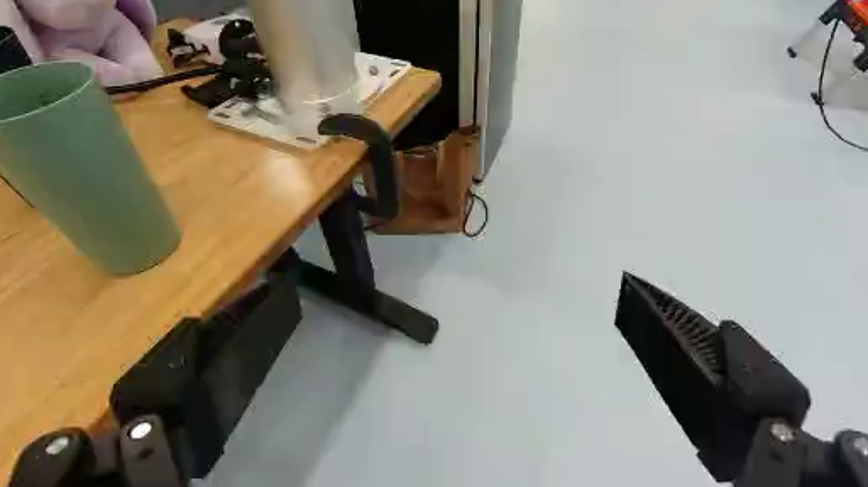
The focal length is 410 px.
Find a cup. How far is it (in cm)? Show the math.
Pixel: (66, 163)
Edges: (32, 207), (119, 120)
Span in pixels = √((119 − 32)² + (207 − 120)²) = 123 px
True span ≈ 8.8 cm
Depth = focal length × true span ÷ span in pixels = 410 × 8.8 ÷ 123 = 29.3 cm
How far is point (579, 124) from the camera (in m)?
1.849
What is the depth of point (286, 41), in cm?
49.7
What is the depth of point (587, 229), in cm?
136.4
